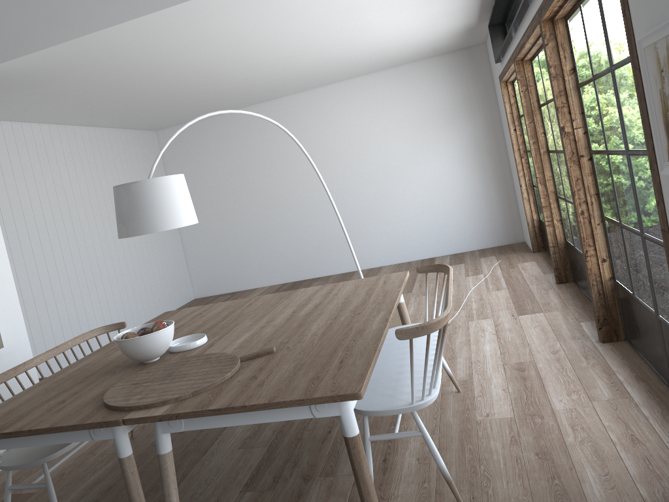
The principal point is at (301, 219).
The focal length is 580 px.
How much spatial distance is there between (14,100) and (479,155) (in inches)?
234

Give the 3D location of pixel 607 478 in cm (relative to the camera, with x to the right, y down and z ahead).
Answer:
(128, 108, 241)

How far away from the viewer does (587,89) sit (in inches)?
138

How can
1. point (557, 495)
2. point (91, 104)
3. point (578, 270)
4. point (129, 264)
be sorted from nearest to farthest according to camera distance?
1. point (557, 495)
2. point (578, 270)
3. point (91, 104)
4. point (129, 264)

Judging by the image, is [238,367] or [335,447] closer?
[238,367]

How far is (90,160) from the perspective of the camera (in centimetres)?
762

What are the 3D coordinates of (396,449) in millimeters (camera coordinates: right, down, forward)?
(509, 1210, 3047)

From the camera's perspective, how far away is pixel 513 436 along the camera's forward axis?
2917 mm

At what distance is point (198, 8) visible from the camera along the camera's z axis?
4083mm

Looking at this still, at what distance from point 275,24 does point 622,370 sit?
3639mm

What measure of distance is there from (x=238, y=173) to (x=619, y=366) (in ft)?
21.7

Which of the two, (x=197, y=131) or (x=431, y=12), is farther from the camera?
(x=197, y=131)

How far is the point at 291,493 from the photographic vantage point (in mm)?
2838

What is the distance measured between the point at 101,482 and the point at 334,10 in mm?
3919

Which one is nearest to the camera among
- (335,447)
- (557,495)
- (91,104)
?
(557,495)

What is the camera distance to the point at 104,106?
6.69 metres

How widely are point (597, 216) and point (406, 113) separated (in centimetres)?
489

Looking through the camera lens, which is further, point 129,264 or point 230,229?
point 230,229

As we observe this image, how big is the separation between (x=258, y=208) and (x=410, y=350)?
22.7 ft

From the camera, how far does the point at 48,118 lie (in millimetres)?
6666

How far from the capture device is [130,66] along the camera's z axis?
5.21 meters

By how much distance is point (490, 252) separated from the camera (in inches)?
312

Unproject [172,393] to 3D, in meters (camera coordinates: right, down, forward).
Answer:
(-0.51, 0.69, 2.31)
